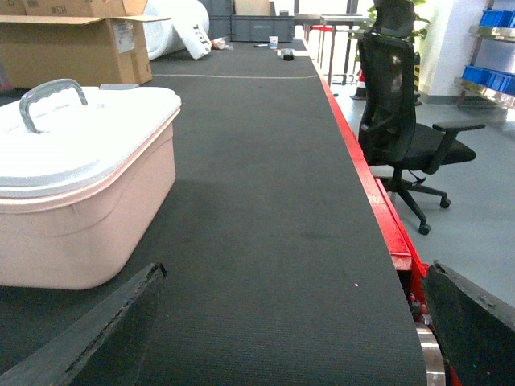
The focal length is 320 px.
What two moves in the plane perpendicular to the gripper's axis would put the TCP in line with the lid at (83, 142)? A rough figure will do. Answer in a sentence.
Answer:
The alignment correction needed for the lid at (83, 142) in the tool frame is 20 cm to the left and 4 cm down.
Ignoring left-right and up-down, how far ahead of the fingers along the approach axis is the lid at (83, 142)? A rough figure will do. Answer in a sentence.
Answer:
The forward offset of the lid at (83, 142) from the gripper's fingertips along the gripper's pointing direction is 24 cm.
